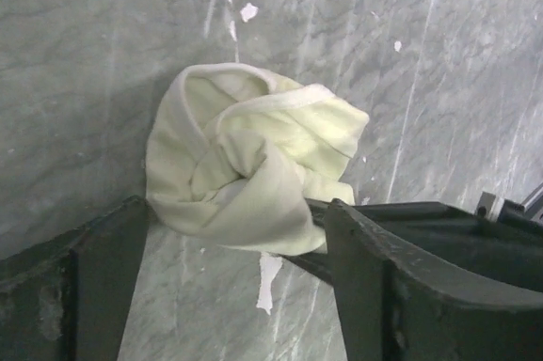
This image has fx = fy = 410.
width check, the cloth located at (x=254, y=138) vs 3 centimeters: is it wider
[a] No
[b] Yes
[b] Yes

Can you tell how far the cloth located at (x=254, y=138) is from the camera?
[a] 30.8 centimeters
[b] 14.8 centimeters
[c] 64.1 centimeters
[b] 14.8 centimeters

